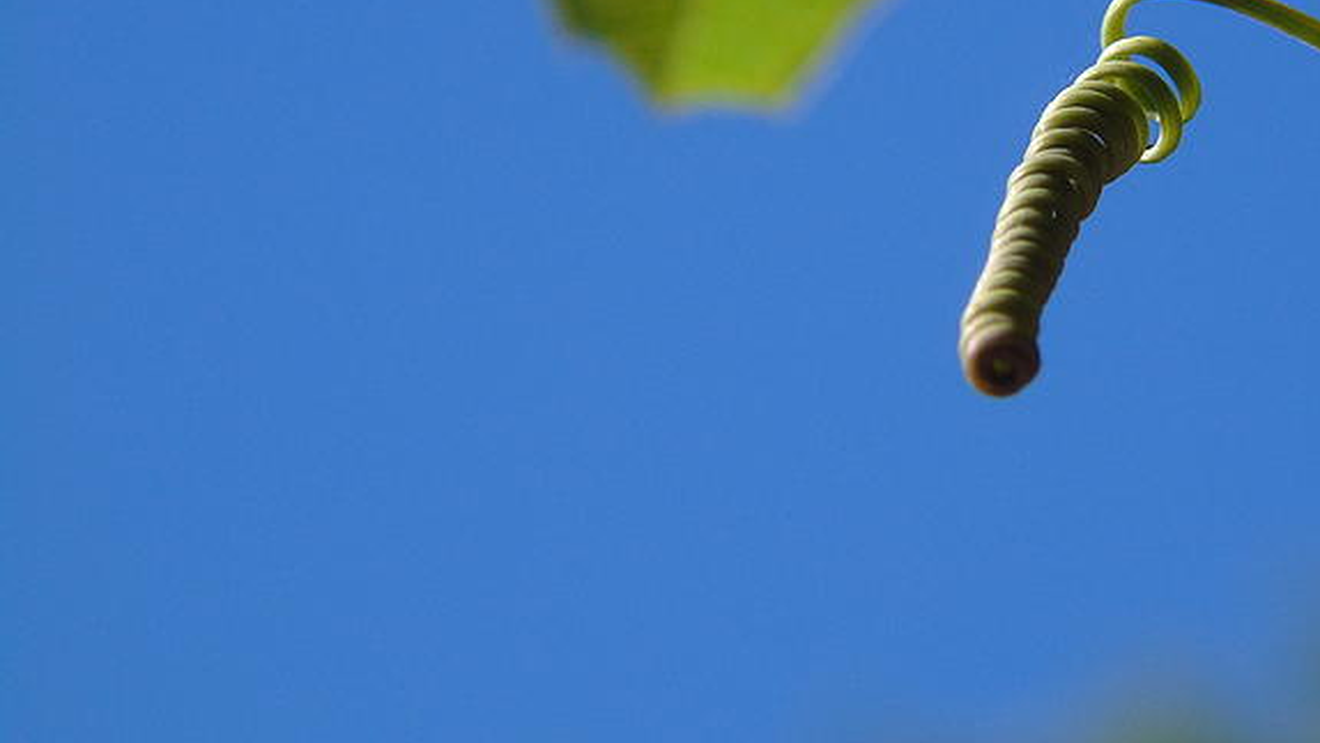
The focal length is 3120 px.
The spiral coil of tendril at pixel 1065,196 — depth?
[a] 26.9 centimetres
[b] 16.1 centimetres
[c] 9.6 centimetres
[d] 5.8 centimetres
b
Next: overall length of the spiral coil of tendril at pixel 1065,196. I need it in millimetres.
20 millimetres
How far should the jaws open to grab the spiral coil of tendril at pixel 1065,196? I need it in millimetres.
4 millimetres
